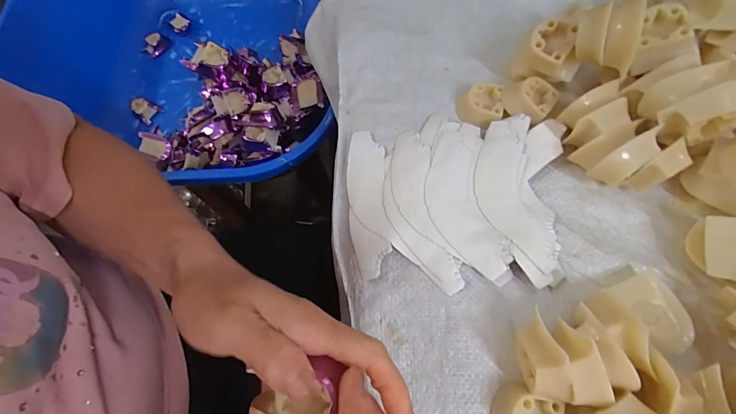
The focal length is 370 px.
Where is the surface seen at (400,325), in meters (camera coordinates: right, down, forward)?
(0.022, 0.079, 0.249)

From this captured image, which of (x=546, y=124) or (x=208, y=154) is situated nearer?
(x=546, y=124)

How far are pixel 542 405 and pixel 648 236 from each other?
14.4 centimetres

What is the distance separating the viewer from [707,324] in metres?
0.240

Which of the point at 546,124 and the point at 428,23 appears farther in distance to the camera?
the point at 428,23

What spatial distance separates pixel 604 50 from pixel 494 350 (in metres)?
0.217

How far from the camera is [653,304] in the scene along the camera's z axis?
0.764 ft

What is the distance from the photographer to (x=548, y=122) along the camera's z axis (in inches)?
11.27

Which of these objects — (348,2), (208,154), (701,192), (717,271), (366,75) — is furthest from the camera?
(208,154)

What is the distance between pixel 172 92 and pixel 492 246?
65.4 centimetres

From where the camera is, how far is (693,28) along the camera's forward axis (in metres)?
0.247

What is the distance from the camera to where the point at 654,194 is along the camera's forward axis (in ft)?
0.908

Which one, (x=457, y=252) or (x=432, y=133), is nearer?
(x=457, y=252)

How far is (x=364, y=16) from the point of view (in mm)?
358

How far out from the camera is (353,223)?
0.283 m

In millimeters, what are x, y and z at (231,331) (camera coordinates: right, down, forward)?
(-61, 56, 168)

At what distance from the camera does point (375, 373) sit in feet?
0.587

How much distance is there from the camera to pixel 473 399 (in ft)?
0.755

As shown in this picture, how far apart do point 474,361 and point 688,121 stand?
0.205 m

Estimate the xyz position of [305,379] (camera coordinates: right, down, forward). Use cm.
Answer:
(-2.8, 7.6, 16.4)

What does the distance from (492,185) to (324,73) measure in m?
0.205

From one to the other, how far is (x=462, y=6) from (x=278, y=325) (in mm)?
329

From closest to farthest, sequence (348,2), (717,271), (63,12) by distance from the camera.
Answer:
(717,271)
(348,2)
(63,12)
